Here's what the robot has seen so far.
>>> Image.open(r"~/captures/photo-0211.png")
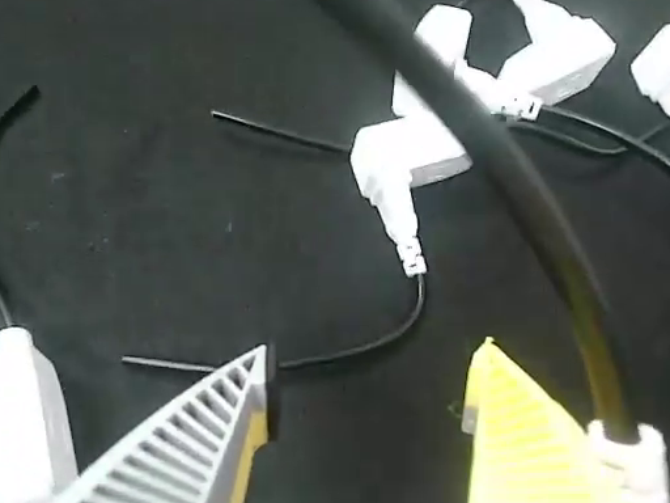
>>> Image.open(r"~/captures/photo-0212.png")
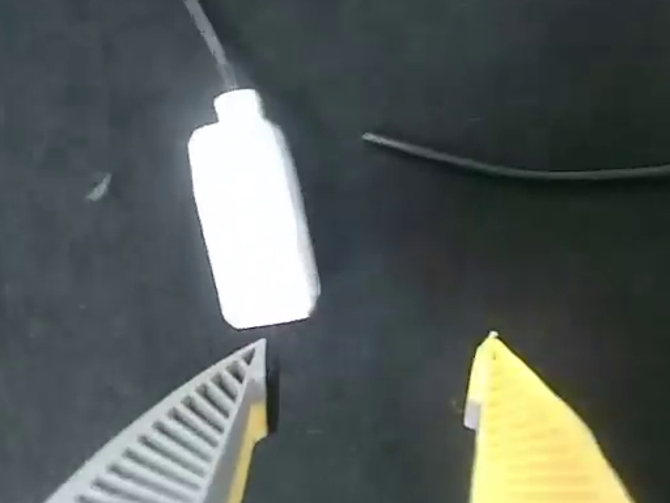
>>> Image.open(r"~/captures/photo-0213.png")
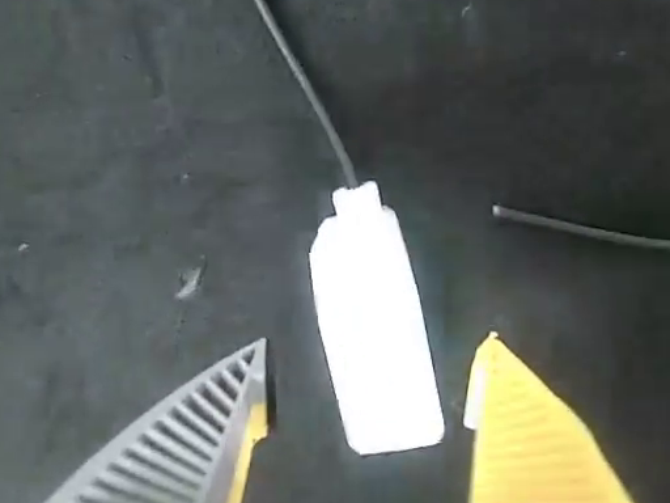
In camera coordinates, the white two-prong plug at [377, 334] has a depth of 117 millimetres.
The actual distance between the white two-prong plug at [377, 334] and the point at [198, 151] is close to 57 millimetres.
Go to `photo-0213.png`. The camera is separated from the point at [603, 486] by 86 millimetres.
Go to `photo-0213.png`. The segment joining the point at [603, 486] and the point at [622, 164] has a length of 77 millimetres.
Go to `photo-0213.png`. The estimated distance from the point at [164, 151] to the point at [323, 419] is 79 millimetres.
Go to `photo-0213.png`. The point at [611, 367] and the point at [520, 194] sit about 52 millimetres from each other.
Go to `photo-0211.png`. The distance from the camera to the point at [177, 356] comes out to 206 millimetres.
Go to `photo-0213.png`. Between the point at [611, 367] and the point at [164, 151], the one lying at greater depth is the point at [611, 367].
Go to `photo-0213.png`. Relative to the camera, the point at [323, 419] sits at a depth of 155 millimetres.
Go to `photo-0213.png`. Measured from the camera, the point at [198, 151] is 132 millimetres away.
